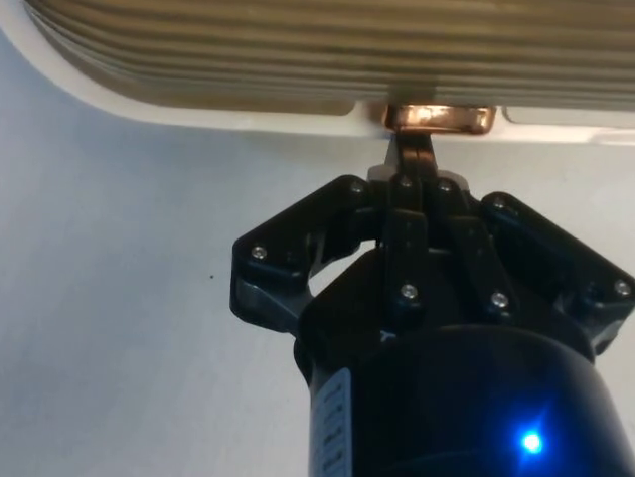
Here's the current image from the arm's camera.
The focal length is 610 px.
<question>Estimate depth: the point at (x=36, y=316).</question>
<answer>430 millimetres.</answer>
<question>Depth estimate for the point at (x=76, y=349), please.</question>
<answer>440 millimetres.</answer>
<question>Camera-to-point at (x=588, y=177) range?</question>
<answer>419 millimetres.</answer>
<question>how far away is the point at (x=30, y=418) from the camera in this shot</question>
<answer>456 millimetres.</answer>
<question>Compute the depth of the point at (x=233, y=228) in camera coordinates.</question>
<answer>418 millimetres.</answer>
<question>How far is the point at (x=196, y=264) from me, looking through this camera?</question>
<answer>424 millimetres.</answer>
